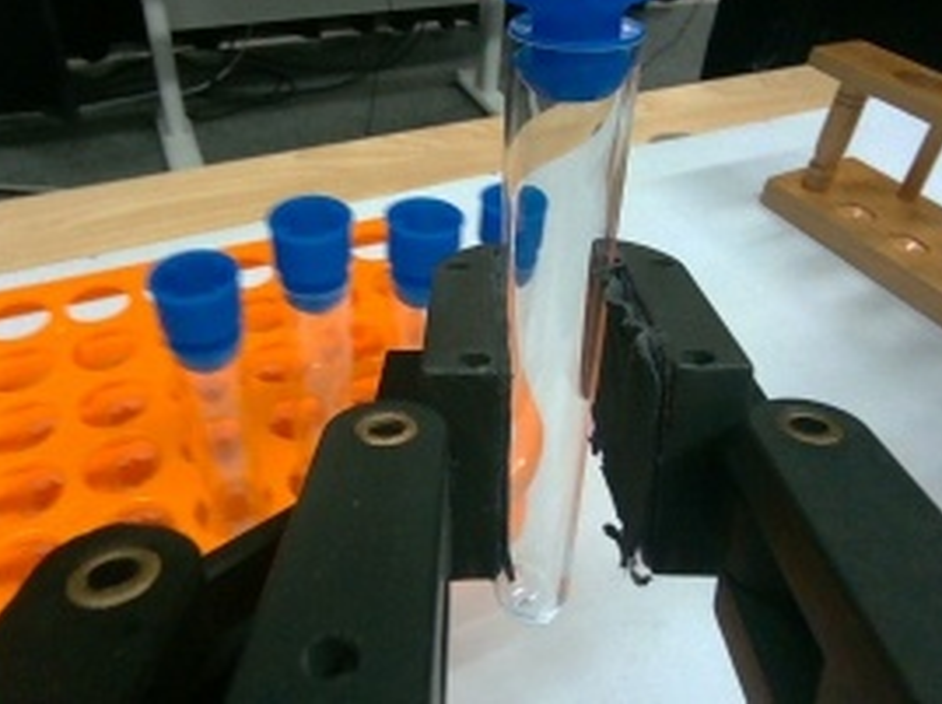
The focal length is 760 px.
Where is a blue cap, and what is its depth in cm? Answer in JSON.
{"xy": [194, 278], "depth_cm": 13.9}
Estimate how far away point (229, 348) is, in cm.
14.5
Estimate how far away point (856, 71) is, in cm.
33.9
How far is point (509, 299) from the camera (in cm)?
8.4
